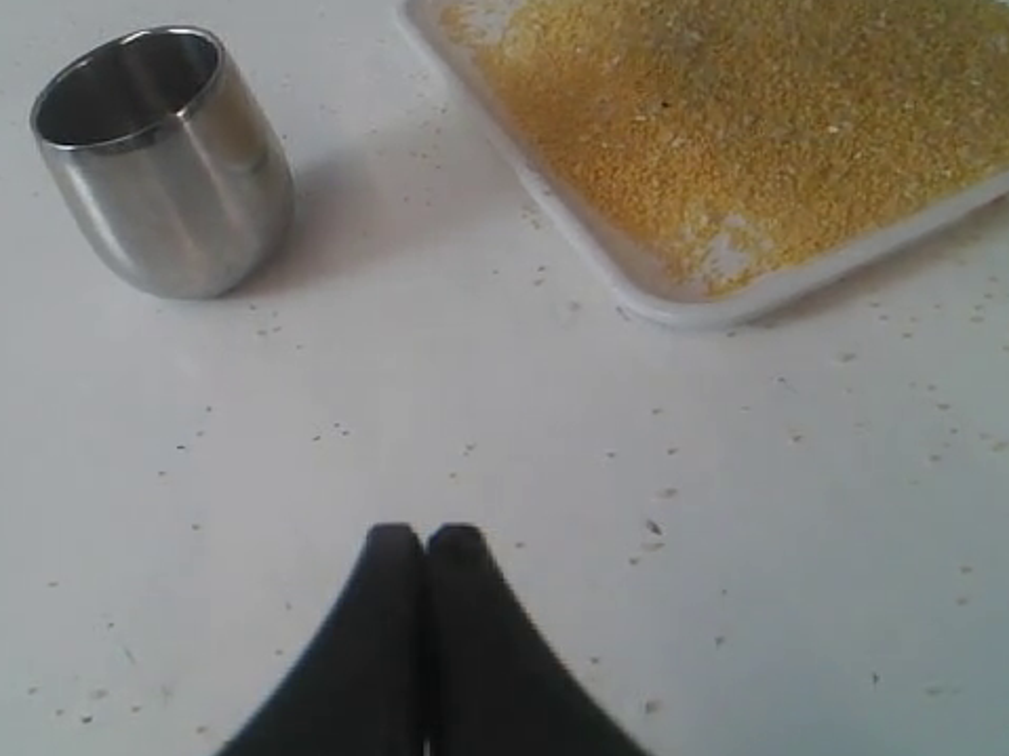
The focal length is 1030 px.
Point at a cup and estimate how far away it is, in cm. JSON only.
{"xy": [156, 144], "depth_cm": 31.8}
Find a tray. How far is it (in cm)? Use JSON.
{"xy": [645, 291], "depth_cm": 31.5}
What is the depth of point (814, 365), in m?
0.286
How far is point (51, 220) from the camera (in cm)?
43.6
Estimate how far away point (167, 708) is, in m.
0.264
